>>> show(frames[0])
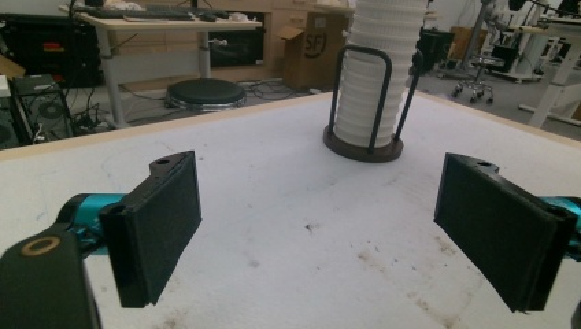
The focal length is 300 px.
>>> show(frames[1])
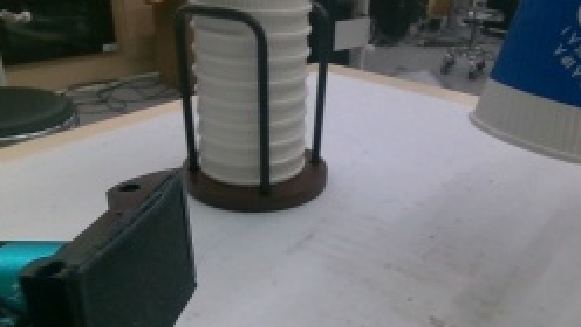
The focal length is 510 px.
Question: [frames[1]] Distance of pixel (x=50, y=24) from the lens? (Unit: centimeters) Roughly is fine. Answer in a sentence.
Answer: The camera is 256 centimetres from pixel (x=50, y=24).

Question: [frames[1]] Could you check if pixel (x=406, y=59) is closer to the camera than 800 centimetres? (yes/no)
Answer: Yes

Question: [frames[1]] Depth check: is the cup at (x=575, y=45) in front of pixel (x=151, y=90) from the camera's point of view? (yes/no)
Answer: Yes

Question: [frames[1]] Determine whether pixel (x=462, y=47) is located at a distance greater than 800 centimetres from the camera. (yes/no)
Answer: No

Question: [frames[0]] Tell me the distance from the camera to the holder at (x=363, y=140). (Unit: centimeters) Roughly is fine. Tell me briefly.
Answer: Maybe 37 centimetres.

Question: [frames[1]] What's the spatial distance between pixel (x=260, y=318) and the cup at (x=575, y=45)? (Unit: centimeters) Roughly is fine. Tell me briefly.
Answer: About 19 centimetres apart.

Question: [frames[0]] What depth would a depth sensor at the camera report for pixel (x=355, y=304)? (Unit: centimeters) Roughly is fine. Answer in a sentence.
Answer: The camera is 20 centimetres from pixel (x=355, y=304).

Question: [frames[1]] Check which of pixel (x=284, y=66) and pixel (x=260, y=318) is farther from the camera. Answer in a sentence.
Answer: Pixel (x=284, y=66) lies farther out.

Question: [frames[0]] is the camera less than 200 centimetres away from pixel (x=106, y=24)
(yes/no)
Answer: Yes

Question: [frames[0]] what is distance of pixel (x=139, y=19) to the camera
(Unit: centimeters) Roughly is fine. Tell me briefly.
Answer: 124 centimetres or so.

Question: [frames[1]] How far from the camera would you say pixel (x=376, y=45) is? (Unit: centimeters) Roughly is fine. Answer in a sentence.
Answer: Its depth is about 390 centimetres.

